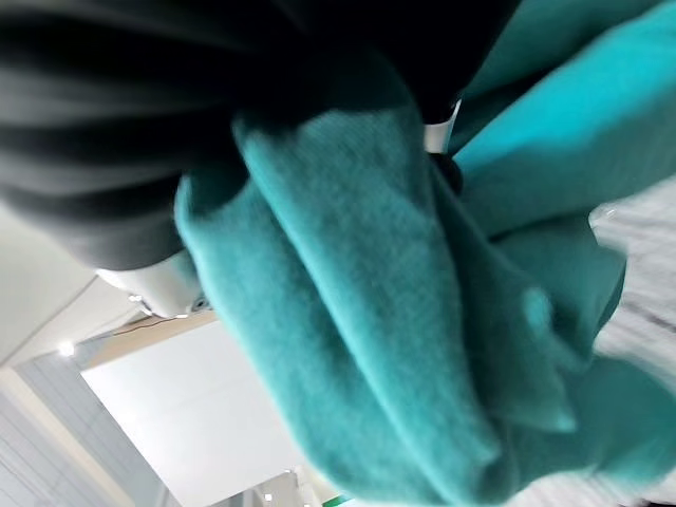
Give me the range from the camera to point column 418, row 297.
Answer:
0.053 meters.
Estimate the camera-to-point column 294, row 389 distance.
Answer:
0.062 meters.
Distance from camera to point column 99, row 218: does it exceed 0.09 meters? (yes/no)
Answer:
No.
